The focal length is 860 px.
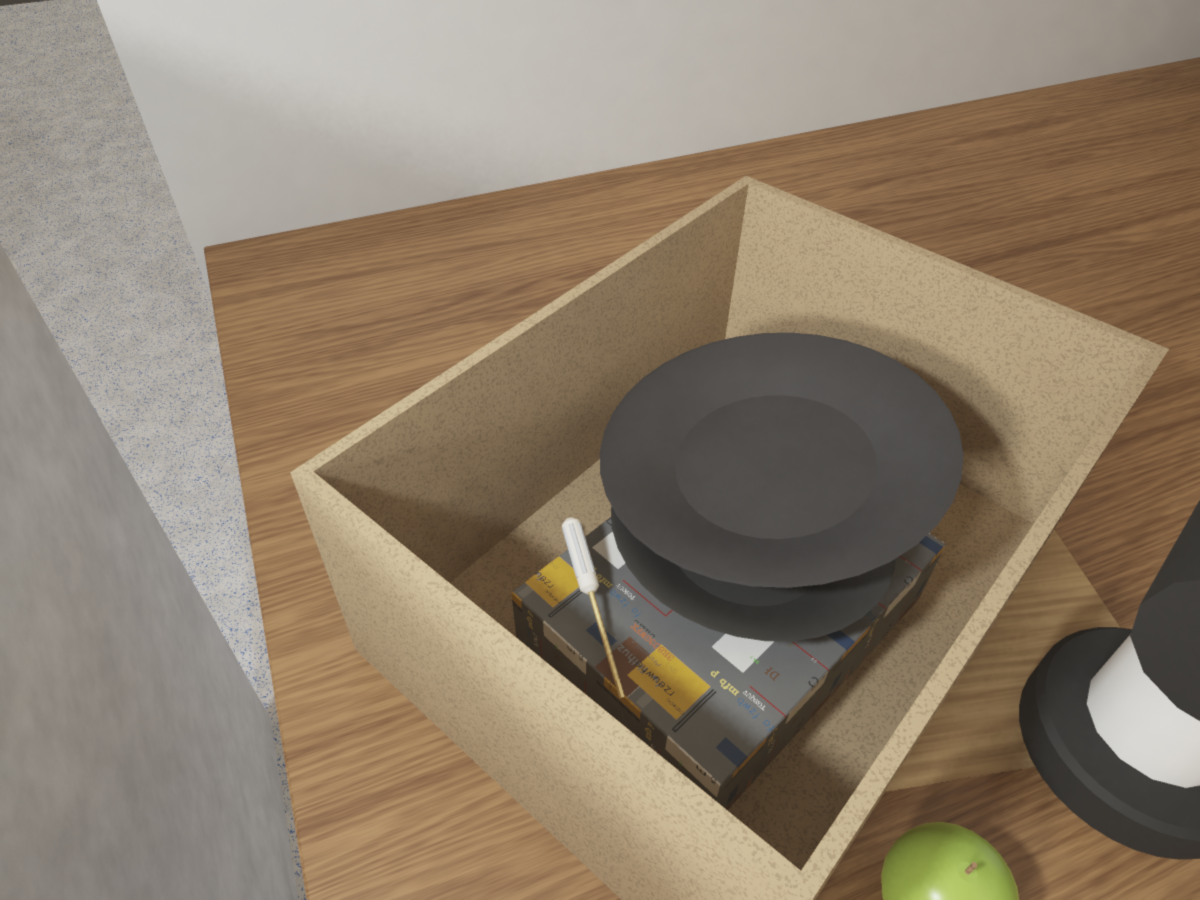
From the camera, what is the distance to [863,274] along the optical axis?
60.8cm

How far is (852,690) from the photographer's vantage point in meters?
0.533

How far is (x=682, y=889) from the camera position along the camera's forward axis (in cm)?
37.5

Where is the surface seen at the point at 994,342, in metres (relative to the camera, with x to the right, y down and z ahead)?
(0.261, -0.071, 0.569)

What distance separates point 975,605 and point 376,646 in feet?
1.284

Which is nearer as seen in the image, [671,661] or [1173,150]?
[671,661]

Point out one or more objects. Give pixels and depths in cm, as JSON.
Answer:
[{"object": "screwdriver", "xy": [588, 582], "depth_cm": 48.4}]

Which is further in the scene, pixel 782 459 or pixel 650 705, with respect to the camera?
pixel 782 459

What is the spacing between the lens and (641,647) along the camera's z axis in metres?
0.480

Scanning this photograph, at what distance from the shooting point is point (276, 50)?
0.768 m

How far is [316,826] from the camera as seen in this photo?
18.69 inches

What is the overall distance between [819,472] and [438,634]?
246mm

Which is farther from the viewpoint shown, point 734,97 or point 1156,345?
point 734,97

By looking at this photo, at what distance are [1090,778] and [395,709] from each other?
1.295ft

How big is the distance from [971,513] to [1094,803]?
8.73 inches

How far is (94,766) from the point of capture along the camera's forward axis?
0.680m

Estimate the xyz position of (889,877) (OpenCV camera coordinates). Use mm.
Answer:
(144, 212, 426)

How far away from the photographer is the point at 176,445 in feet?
6.425
